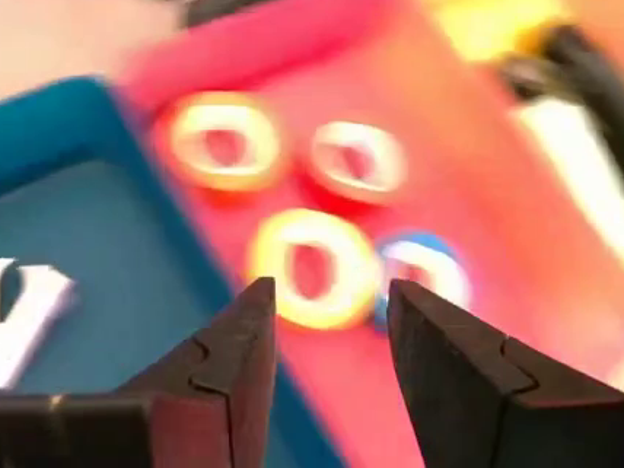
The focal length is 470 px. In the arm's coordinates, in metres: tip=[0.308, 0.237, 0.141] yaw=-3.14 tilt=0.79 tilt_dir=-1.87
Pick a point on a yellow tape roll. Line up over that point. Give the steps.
Yellow tape roll: pixel (296, 228)
Going straight down, the gripper lands at: (224, 356)
Gap right in the picture ≈ 0.032 m
Gap up in the picture ≈ 0.064 m
Picture right, in the arm's axes = (cos(yaw), sin(yaw)) = (cos(-3.14), sin(-3.14)) = (-1.000, -0.002)
Picture up, in the arm's axes = (-sin(yaw), cos(yaw)) = (0.002, -1.000)
Move = gap right × picture right + gap up × picture up = 0.032 × (-1.000, -0.002) + 0.064 × (0.002, -1.000) = (-0.032, -0.064) m
Goal = tip + move = (0.308, 0.237) + (-0.032, -0.064) = (0.276, 0.173) m
Length of the move = √((-0.032)² + (-0.064)²) = 0.072 m
Lined up before the move (within 0.02 m)? 0.072 ≥ 0.02, so no
